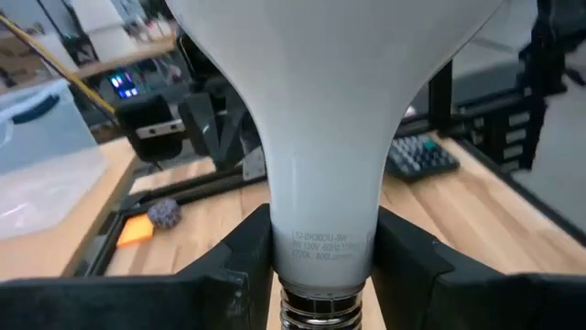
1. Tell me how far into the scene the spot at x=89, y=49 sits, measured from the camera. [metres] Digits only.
2.18
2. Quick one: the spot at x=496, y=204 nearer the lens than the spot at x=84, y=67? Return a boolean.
true
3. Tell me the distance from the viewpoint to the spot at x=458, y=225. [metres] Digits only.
0.45
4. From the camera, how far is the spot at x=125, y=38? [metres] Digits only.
2.18
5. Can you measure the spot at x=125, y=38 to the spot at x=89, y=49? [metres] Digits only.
0.29
